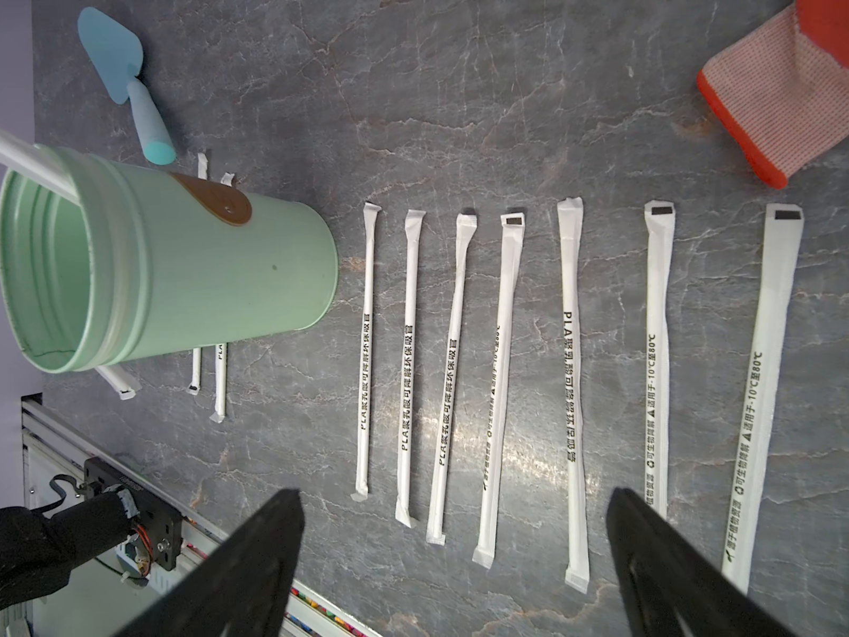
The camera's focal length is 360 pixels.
the mint-green cup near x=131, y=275 lateral offset relative to the gripper (centimeters) = left 15.3
the mint-green cup approach depth from fingertips (centimeters) = 9.4
the mint-green cup vertical alignment error from the gripper's centerline, hand camera (centimeters) = up 2.6
